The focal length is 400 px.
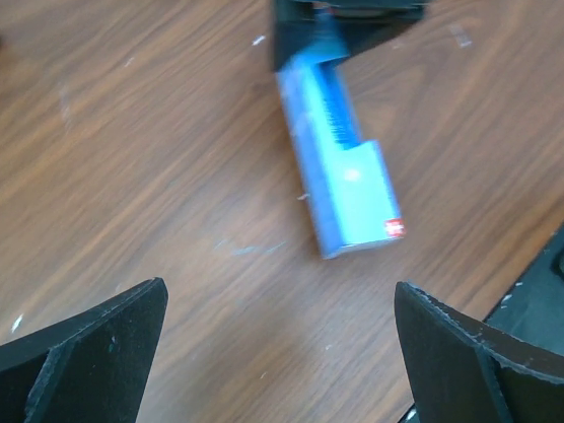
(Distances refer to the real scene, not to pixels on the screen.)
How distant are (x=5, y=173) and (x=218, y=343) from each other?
19.4cm

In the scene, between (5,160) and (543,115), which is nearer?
(5,160)

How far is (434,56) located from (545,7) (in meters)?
0.13

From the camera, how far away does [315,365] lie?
27.0cm

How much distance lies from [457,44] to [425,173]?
13.2cm

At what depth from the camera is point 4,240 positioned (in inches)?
10.93

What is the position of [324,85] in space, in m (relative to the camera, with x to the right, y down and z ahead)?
(0.026, -0.078, 0.246)

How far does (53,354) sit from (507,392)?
9.0cm

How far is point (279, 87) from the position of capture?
1.066 ft

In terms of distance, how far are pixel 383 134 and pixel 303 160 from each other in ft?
0.32

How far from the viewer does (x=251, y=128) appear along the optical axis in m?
0.31

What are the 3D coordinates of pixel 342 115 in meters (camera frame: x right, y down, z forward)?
(0.037, -0.059, 0.243)

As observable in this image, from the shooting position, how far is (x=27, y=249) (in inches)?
10.92

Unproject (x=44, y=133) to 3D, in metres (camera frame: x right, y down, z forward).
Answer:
(-0.175, -0.057, 0.300)

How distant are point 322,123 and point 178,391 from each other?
0.20 meters

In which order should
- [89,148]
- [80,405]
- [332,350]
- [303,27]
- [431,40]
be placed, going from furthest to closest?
[431,40]
[89,148]
[332,350]
[303,27]
[80,405]

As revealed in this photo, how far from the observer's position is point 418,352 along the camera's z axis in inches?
4.65

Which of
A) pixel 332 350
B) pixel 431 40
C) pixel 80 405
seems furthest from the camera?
pixel 431 40

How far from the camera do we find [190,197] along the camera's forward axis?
0.969 ft

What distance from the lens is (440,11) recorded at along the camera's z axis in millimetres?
359

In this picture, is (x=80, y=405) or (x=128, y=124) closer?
(x=80, y=405)

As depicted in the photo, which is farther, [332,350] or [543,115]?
[543,115]

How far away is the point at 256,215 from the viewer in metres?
0.29
